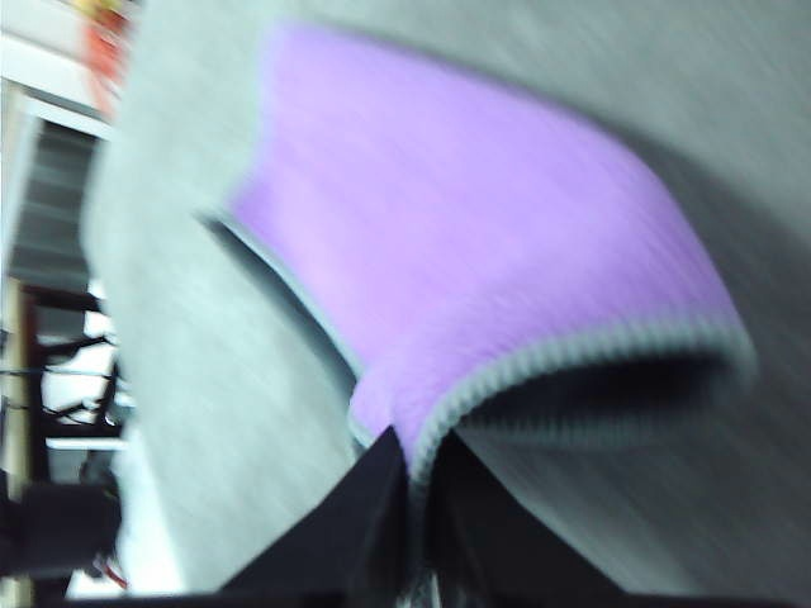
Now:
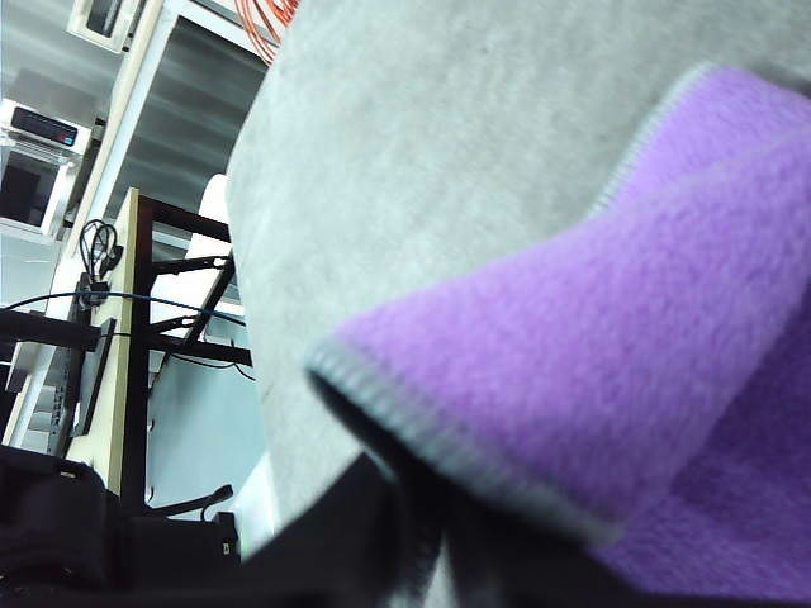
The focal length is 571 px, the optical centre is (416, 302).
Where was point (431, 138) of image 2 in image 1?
[208, 132]
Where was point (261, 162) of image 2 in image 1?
[109, 201]
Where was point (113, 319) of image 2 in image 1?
[5, 397]
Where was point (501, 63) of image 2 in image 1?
[238, 71]
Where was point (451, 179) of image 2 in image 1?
[221, 153]
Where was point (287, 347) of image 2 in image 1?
[139, 324]
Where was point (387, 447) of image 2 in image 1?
on the gripper
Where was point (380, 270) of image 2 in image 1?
[189, 233]
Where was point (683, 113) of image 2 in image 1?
[284, 59]
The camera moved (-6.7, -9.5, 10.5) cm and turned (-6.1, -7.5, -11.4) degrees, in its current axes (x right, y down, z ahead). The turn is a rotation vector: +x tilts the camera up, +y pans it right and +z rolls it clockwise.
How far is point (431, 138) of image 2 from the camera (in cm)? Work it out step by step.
Match in image 1: (208, 132)
Lens distortion: small
Without the rotation = (208, 132) rotated by (6.1, 7.5, 11.4) degrees = (325, 40)
Shift in x = 325 - 431 = -106 px
Pixels from centre = 325 - 416 = -91 px
Depth = (focal length * move right - pixels from centre * move ahead) / shift = (571 * (-6.7) - (-91) * 10.5) / (-106) = (-3825.7 - (-955.5)) / (-106) = -2870.2 / (-106) = 27.1 cm
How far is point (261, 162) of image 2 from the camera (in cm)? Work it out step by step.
Match in image 1: (109, 201)
Lens distortion: small
Without the rotation = (109, 201) rotated by (6.1, 7.5, 11.4) degrees = (222, 94)
Shift in y = 94 - 162 = -68 px
Pixels from centre = 94 - 302 = -208 px
Depth = (focal length * move down - pixels from centre * move ahead) / shift = (571 * (-9.5) - (-208) * 10.5) / (-68) = (-5424.5 - (-2184)) / (-68) = -3240.5 / (-68) = 47.7 cm
